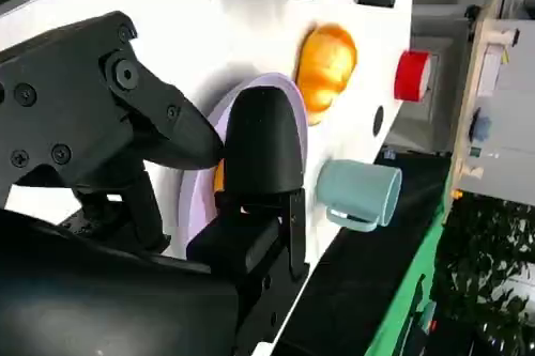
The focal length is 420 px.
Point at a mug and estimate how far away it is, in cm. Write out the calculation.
Location: (358, 192)
Endpoints: (315, 189), (397, 202)
Span in the image = sqrt((397 - 315)^2 + (202 - 189)^2) = 83 px
Actual span ≈ 11.3 cm
Distance = focal length * actual span / span in the image = 420 * 11.3 / 83 = 57.2 cm
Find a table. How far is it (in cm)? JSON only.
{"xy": [372, 56], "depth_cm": 63.6}
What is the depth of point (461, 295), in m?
3.951
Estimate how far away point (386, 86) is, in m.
0.751
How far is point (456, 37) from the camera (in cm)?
185.3
